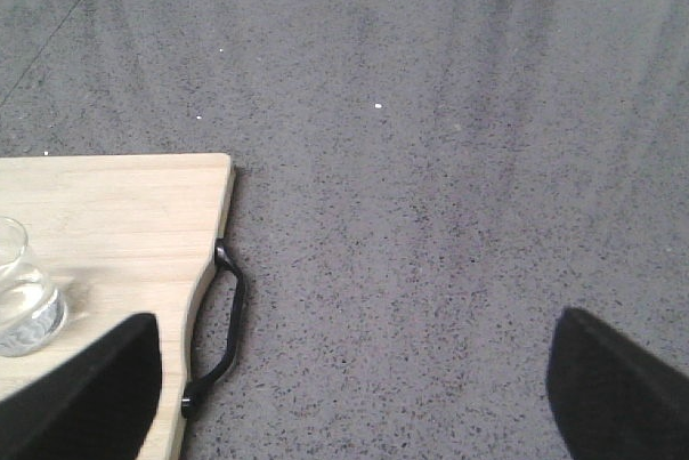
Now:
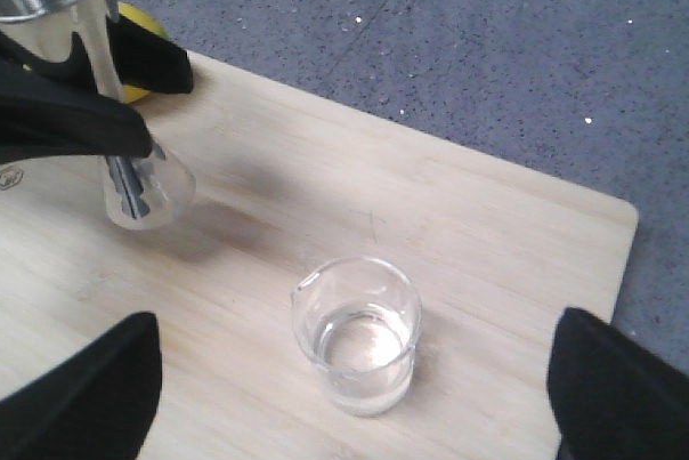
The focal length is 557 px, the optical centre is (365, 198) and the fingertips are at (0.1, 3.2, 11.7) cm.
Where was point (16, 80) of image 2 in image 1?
out of view
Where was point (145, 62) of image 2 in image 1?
out of view
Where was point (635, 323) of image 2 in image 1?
[247, 226]
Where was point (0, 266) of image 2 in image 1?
out of view
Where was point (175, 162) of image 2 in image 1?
out of view
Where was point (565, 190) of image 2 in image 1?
[175, 159]
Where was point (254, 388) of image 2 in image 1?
out of view
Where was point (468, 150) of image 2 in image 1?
[96, 157]
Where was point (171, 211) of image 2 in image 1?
out of view
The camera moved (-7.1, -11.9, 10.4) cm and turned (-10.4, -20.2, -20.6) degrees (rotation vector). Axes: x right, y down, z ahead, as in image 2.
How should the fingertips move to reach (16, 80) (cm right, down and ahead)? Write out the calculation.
Same point in image 1: out of view, so can't triangulate
Depth ≈ 18.2 cm
Right of the camera = (x - centre x) × depth / focal length = (16 - 365) × 18.2 / 557 = -11.4 cm
Down from the camera = (y - centre y) × depth / focal length = (80 - 198) × 18.2 / 557 = -3.9 cm
Offset = (right, down, depth) - fingertips = (-11.4, -3.9, 18.2) - (0.1, 3.2, 11.7) = (-11.5, -7.1, 6.5) cm
Would closing now pinch that exact spot? no
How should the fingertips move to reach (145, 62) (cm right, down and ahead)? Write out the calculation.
Same point in image 1: out of view, so can't triangulate
Depth ≈ 21.3 cm
Right of the camera ≈ -8.3 cm
Down from the camera ≈ -5.1 cm
Offset = (right, down, depth) - fingertips = (-8.3, -5.1, 21.3) - (0.1, 3.2, 11.7) = (-8.4, -8.3, 9.6) cm
Would closing now pinch that exact spot? no
